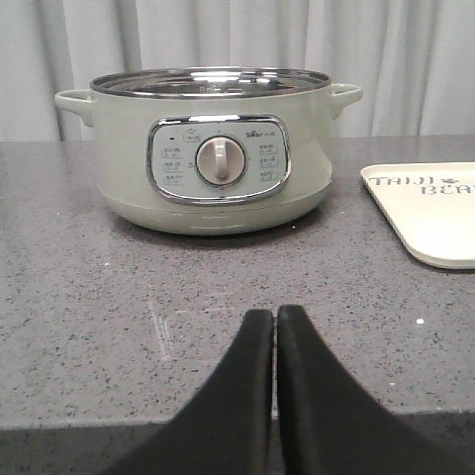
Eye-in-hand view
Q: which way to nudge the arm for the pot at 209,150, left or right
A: Left, as far as I can tell.
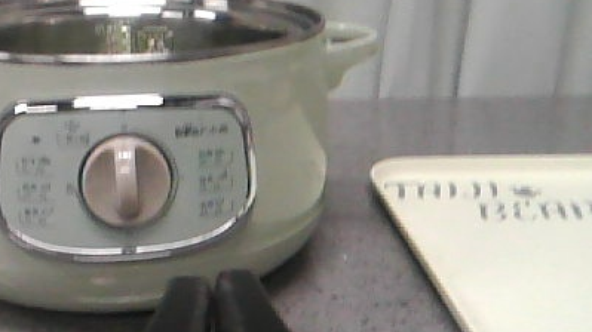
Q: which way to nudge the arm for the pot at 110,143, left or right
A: Left, as far as I can tell.
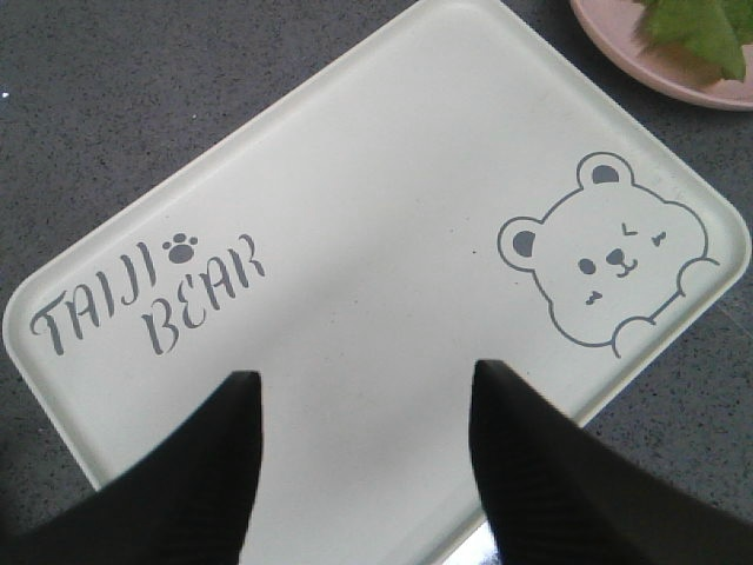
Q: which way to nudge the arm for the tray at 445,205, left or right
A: Right, as far as I can tell.
